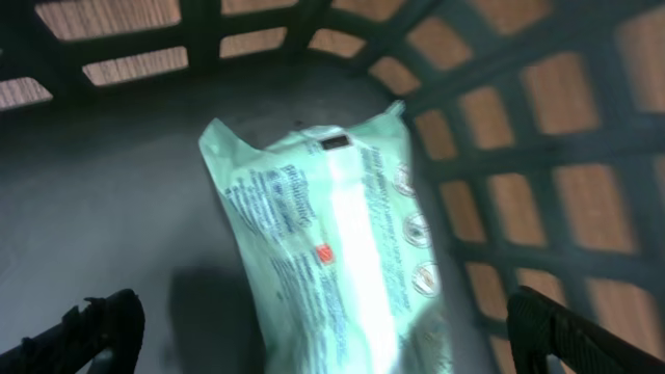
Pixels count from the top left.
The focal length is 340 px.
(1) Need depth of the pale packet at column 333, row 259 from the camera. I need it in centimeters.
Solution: The camera is 10.5cm from the pale packet at column 333, row 259.
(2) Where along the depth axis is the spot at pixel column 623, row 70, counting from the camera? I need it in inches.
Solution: Roughly 2.8in from the viewpoint.
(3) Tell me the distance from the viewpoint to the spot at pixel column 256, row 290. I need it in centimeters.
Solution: It's roughly 11.3cm from the lens.
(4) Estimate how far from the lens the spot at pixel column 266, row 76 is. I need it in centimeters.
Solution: It's 12.3cm away.
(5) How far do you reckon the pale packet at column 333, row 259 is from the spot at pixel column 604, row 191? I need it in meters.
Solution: ~0.075m
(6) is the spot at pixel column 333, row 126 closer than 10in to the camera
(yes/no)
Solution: Yes
